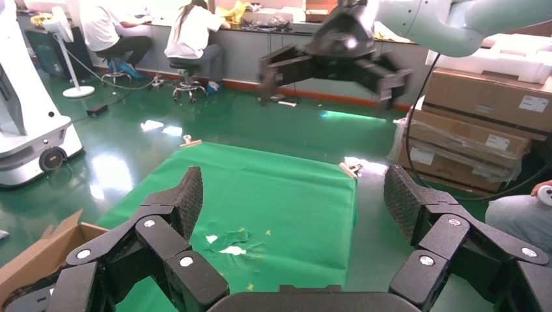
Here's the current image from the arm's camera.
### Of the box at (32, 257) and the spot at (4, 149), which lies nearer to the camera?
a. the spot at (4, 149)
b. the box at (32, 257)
b

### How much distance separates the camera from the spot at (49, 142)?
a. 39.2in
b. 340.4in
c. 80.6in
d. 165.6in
c

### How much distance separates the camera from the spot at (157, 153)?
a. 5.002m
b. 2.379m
b

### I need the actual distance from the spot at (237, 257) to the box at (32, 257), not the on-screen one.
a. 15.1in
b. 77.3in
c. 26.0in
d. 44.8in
a

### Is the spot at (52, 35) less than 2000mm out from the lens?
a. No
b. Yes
a

